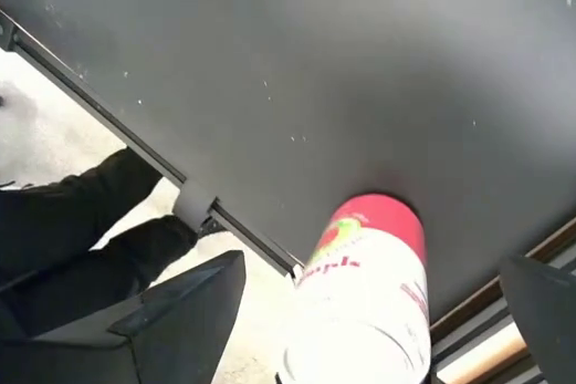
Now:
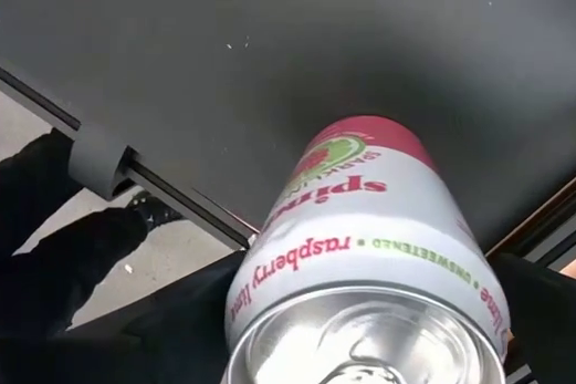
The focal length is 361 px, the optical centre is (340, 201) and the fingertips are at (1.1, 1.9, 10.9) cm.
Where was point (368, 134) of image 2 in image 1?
[366, 217]
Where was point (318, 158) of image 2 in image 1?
[332, 236]
